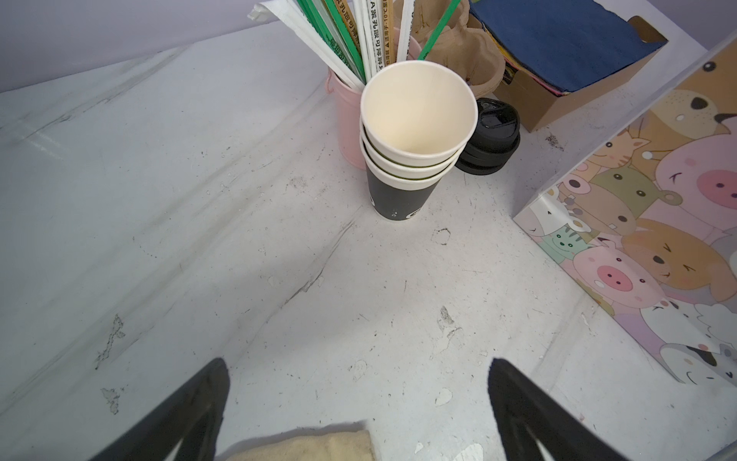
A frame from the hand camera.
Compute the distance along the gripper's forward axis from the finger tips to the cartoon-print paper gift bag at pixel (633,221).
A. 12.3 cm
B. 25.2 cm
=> A
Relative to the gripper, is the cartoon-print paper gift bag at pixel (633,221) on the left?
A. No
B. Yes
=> A
